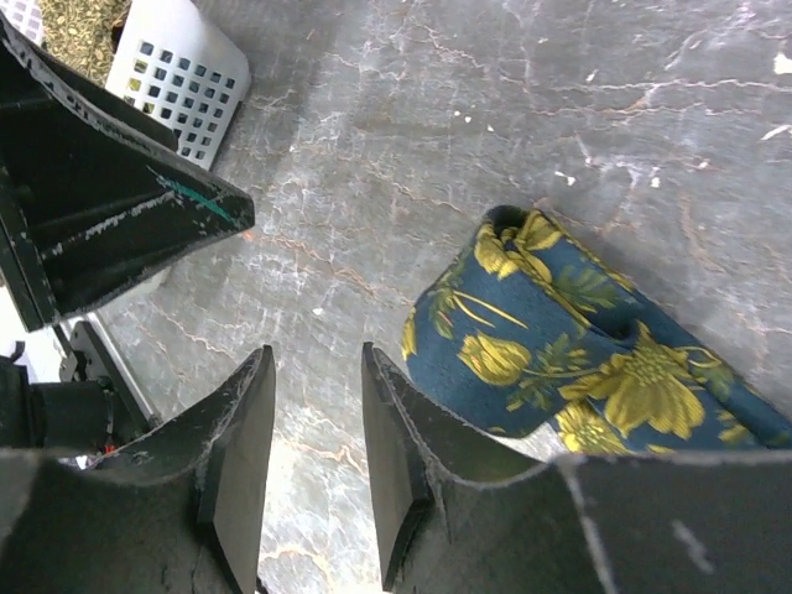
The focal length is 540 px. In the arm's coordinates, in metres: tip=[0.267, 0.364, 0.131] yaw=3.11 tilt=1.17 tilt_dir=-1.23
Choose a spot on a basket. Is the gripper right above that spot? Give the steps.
Basket: pixel (181, 79)
Where the gripper would land: (414, 362)
Gap right in the image: about -0.158 m
Gap up in the image: about 0.171 m
Image right, in the arm's axes = (cos(yaw), sin(yaw)) = (cos(3.11), sin(3.11)) = (-1.000, 0.032)
Image up, in the arm's axes = (-sin(yaw), cos(yaw)) = (-0.032, -1.000)
Move = gap right * image right + gap up * image up = -0.158 * (-1.000, 0.032) + 0.171 * (-0.032, -1.000) = (0.153, -0.176) m
Goal = tip + move = (0.267, 0.364) + (0.153, -0.176) = (0.420, 0.188) m
Distance to move = sqrt(0.153^2 + (-0.176)^2) = 0.233 m
Lined up (within 0.02 m)? 0.233 >= 0.02, so no
